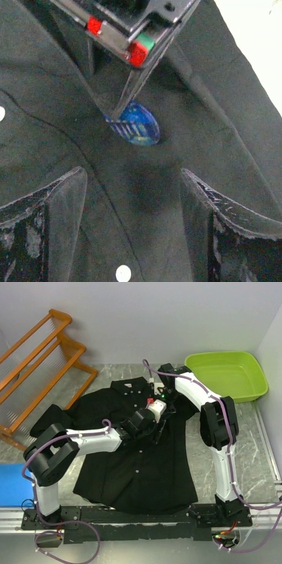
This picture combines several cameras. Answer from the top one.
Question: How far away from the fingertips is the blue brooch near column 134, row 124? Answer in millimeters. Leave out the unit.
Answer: 39

